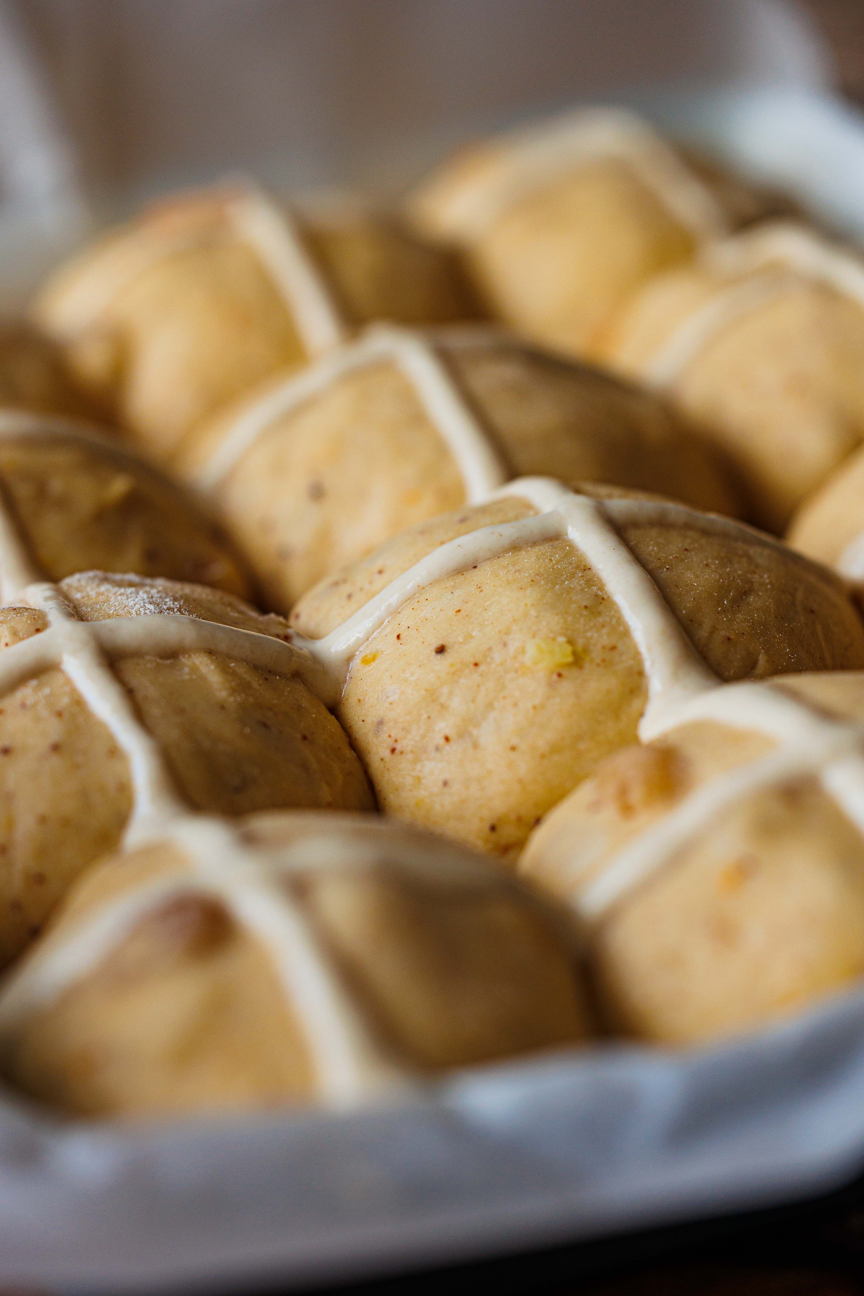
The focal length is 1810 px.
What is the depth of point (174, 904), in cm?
17.6
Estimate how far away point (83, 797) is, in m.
0.195
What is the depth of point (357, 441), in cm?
24.8
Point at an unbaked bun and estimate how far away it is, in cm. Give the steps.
Location: (425, 446)
Opposite edges: (188, 477), (674, 415)
Size in the image = √((674 − 188)² + (477 − 415)²) = 490 px
Physical size ≈ 6.8 cm
Distance from the camera = focal length × physical size ÷ size in the image = 1810 × 6.8 ÷ 490 = 25.1 cm
